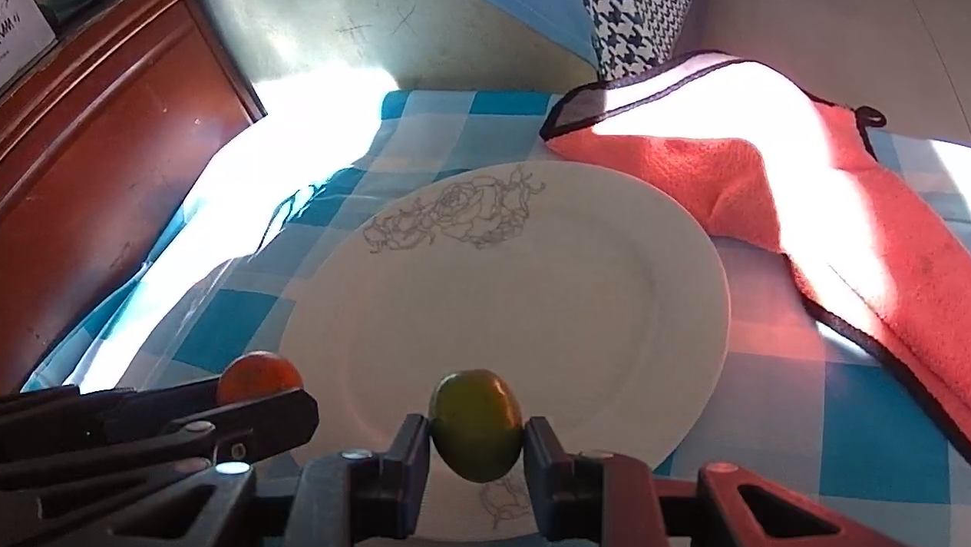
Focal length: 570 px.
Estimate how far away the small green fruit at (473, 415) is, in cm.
14.4
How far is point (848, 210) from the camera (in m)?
0.19
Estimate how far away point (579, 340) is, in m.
0.23
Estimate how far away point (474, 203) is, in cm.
30.4
